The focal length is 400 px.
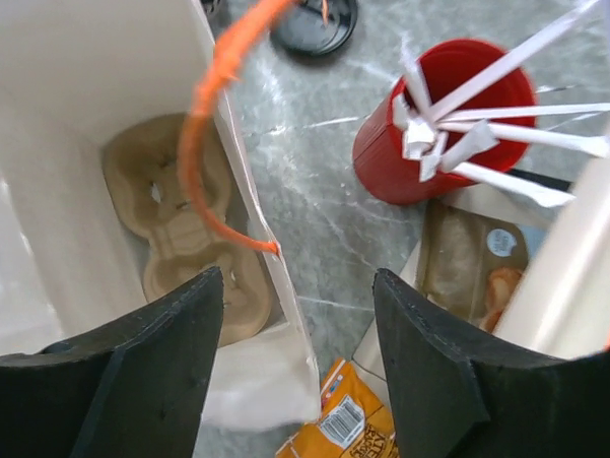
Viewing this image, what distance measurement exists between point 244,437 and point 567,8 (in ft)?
1.97

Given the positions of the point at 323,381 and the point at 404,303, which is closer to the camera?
the point at 404,303

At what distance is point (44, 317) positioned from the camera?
0.620 feet

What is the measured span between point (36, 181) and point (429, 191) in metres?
0.28

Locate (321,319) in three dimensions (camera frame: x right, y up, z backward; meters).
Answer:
(0.017, -0.095, -0.418)

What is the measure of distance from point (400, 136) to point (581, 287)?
0.484 ft

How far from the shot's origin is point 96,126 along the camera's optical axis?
31.7cm

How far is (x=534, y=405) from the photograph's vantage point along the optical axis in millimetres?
48

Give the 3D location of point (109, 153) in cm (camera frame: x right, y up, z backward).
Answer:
(-17.3, 6.6, -35.5)

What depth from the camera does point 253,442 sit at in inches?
16.01

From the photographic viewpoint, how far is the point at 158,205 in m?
0.38

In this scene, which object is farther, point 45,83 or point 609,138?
point 45,83

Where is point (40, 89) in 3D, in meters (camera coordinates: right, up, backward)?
(-0.160, 0.084, -0.242)

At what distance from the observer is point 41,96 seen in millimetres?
247

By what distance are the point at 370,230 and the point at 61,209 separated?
0.28m

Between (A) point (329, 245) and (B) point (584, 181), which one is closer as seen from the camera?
(B) point (584, 181)

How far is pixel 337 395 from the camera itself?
37.3 cm

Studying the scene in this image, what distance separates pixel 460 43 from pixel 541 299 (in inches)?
7.53

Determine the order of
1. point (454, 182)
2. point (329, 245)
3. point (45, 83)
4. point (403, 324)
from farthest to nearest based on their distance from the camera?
point (329, 245)
point (454, 182)
point (45, 83)
point (403, 324)

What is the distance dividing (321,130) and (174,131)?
15.1 cm

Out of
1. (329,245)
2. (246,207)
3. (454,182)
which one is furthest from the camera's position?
(329,245)

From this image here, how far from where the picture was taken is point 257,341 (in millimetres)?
345

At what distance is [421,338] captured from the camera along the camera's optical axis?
0.285 feet
